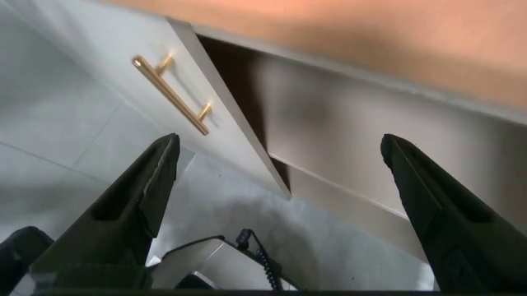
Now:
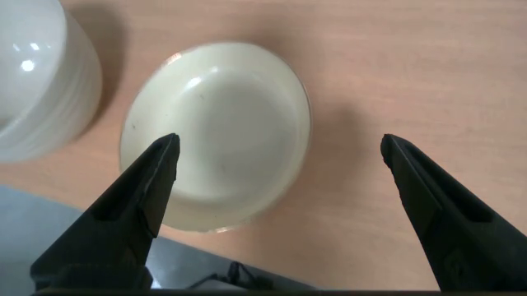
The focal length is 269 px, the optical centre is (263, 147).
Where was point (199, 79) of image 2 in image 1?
out of view
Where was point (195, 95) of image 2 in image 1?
out of view
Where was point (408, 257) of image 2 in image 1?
out of view
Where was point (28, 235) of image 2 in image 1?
[52, 128]
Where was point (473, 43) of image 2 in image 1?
out of view
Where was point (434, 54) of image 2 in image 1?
out of view
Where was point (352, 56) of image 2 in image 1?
out of view
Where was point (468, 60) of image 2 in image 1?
out of view
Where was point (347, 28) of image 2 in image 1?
out of view
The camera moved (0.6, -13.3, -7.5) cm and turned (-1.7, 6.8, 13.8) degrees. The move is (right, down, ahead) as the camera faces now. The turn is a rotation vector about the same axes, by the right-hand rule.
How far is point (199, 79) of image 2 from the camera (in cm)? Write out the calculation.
Match in image 1: out of view, so can't triangulate
Depth by eye ≈ 26.5 cm
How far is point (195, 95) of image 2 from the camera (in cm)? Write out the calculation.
Match in image 1: out of view, so can't triangulate
Depth by eye ≈ 26.3 cm
